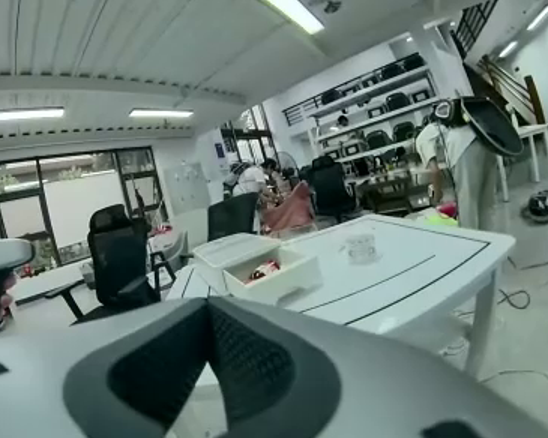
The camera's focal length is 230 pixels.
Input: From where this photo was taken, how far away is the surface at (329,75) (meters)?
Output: Around 4.90 m.
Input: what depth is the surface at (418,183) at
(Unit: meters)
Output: The surface at (418,183) sits about 3.12 m away.
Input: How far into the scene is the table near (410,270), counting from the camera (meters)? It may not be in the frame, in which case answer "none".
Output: 0.48 m.
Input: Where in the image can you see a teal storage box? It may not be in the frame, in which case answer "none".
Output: none
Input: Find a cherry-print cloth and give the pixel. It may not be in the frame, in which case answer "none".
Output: none
